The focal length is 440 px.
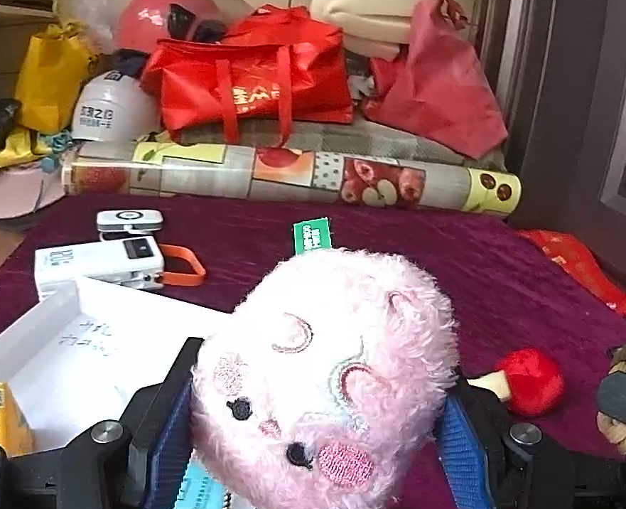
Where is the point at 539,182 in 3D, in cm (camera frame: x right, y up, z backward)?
(55.4, 17.4, -95.6)

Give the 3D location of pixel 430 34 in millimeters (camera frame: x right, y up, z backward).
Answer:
(240, 446, -787)

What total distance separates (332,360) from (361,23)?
0.931m

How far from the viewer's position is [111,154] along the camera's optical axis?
0.697 m

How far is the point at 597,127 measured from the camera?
87.0 cm

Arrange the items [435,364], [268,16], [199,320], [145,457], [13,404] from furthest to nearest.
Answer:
[268,16] > [199,320] > [13,404] > [435,364] > [145,457]

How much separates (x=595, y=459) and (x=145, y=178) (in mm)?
746

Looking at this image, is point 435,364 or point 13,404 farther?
point 13,404

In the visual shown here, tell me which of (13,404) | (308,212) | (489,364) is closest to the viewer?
(13,404)

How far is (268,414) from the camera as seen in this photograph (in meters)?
0.085

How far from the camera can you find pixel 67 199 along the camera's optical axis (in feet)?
2.163

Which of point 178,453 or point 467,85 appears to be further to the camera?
point 467,85

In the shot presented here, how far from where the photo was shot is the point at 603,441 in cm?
32.6

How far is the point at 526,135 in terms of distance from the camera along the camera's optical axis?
918mm

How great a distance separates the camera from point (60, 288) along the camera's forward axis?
1.204 ft

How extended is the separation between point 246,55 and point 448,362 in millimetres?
810

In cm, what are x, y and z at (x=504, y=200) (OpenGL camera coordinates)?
(40.1, 11.2, -85.0)

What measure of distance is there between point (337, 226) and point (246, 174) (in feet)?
0.604

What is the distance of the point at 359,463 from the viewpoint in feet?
0.267

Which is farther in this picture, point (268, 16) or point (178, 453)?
point (268, 16)

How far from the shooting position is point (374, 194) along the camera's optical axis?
79.7cm

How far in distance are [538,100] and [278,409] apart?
101.2 centimetres

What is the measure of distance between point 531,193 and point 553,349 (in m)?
0.611
